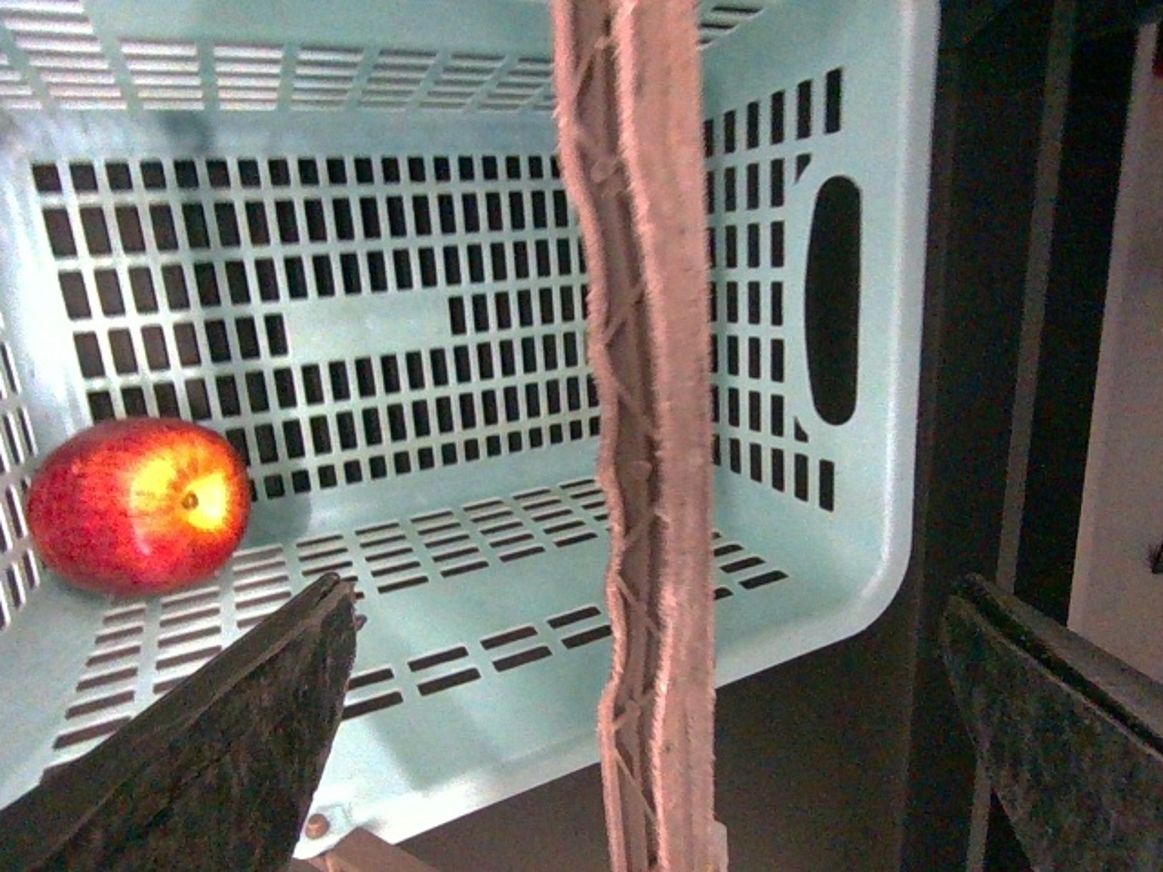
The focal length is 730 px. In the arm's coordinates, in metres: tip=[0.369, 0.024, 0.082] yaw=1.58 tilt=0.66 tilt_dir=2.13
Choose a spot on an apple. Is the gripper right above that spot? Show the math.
Apple: at (137, 502)
Where the gripper would land: (248, 378)
Offset right in the picture ≈ -0.052 m
Offset up in the picture ≈ -0.041 m
Picture right, in the arm's axes = (cos(yaw), sin(yaw)) = (cos(1.58), sin(1.58)) = (-0.009, 1.000)
Picture up, in the arm's axes = (-sin(yaw), cos(yaw)) = (-1.000, -0.009)
Move = offset right × picture right + offset up × picture up = -0.052 × (-0.009, 1.000) + (-0.041) × (-1.000, -0.009) = (0.041, -0.052) m
Goal = tip + move = (0.369, 0.024) + (0.041, -0.052) = (0.410, -0.028) m
Length of the move = √(0.041² + (-0.052)²) = 0.066 m
Lined up (within 0.02 m)? 0.066 ≥ 0.02, so no
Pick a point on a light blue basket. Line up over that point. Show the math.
Light blue basket: at (455, 218)
Where the gripper would land: (248, 378)
Offset right in the picture ≈ 0.106 m
Offset up in the picture ≈ 0.081 m
Picture right, in the arm's axes = (cos(yaw), sin(yaw)) = (cos(1.58), sin(1.58)) = (-0.009, 1.000)
Picture up, in the arm's axes = (-sin(yaw), cos(yaw)) = (-1.000, -0.009)
Move = offset right × picture right + offset up × picture up = 0.106 × (-0.009, 1.000) + 0.081 × (-1.000, -0.009) = (-0.082, 0.105) m
Goal = tip + move = (0.369, 0.024) + (-0.082, 0.105) = (0.287, 0.129) m
Length of the move = √((-0.082)² + 0.105²) = 0.133 m
Already lined up (within 0.02 m)? 0.133 ≥ 0.02, so no
